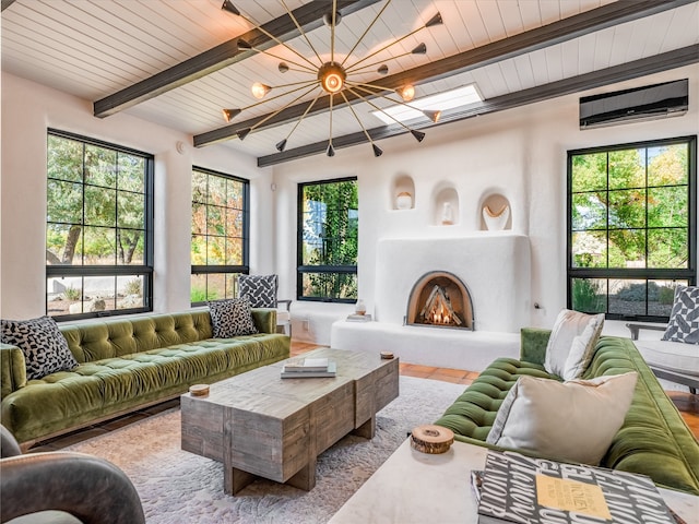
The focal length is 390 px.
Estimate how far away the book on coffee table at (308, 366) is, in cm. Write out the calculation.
Edge pixels: (283, 366), (329, 364)
True size ≈ 29.6 cm
Size in the image = √((329 - 283)² + (366 - 364)²) = 46 px
Distance = focal length × true size / size in the image = 390 × 29.6 / 46 = 251.0 cm
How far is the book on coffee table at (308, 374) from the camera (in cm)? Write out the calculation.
Edge pixels: (281, 371), (336, 370)
True size ≈ 35.0 cm
Size in the image = √((336 - 281)² + (371 - 370)²) = 55 px
Distance = focal length × true size / size in the image = 390 × 35.0 / 55 = 248.2 cm
